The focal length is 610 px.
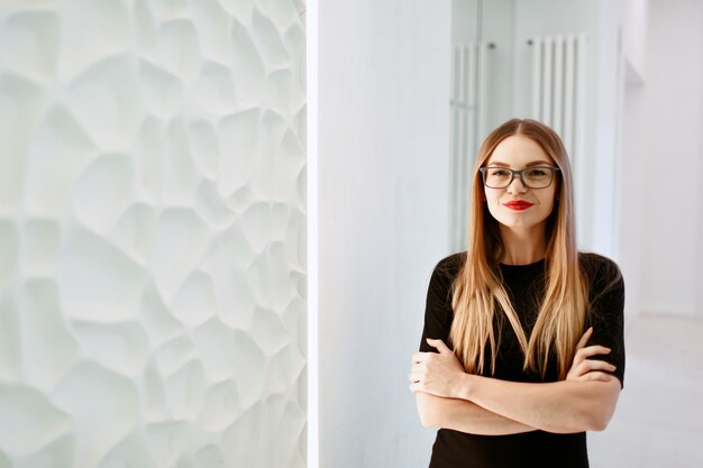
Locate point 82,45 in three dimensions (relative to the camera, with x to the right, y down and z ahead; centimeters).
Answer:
(-44, -31, 100)

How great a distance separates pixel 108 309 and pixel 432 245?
1.57m

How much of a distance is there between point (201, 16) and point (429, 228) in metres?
1.38

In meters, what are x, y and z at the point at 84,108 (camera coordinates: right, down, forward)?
(-0.44, -0.21, 1.01)

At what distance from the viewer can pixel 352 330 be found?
187 centimetres

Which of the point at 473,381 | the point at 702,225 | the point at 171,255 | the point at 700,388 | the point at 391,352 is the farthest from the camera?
the point at 702,225

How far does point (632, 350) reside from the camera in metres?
5.62

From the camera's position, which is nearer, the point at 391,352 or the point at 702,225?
the point at 391,352

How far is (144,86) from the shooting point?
1116mm

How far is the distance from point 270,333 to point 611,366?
0.81 metres

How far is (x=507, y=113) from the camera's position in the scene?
4895 mm

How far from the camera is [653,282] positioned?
300 inches

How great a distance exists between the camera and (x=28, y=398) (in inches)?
36.9

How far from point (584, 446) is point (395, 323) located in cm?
76

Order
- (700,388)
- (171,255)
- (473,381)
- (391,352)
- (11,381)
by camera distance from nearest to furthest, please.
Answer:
(11,381)
(171,255)
(473,381)
(391,352)
(700,388)

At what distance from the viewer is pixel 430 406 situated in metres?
1.52

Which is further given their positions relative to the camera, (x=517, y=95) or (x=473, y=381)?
(x=517, y=95)

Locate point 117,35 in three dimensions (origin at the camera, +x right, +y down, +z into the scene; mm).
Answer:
(-404, -343, 1061)

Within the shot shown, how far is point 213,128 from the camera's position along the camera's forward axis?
1283 mm

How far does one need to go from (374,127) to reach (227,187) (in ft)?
2.55

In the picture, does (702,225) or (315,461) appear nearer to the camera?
(315,461)

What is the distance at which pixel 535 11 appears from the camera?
489cm

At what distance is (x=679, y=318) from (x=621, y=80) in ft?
10.9
